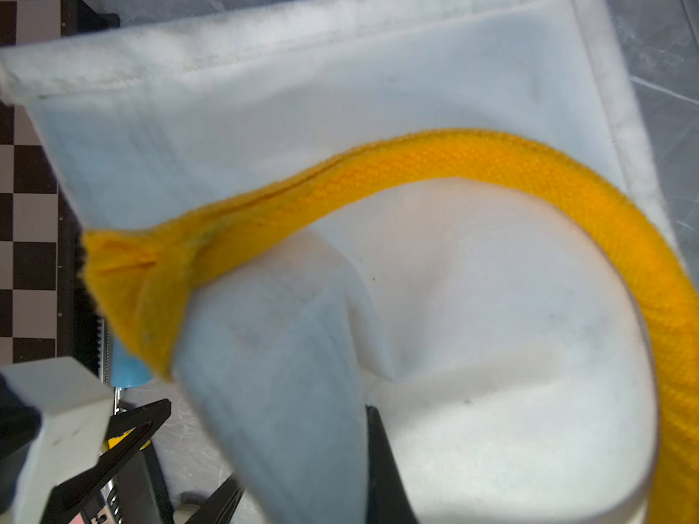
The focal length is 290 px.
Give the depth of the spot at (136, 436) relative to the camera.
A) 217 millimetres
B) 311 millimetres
A
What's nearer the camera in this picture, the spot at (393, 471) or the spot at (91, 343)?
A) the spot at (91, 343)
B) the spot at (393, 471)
B
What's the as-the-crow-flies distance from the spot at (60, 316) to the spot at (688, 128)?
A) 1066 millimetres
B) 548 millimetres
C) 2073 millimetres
B
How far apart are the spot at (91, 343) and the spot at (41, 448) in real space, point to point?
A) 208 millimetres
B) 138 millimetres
A
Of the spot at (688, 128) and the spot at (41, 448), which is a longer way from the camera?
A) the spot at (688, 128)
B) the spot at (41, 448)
A
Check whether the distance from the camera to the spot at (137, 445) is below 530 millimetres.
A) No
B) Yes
B
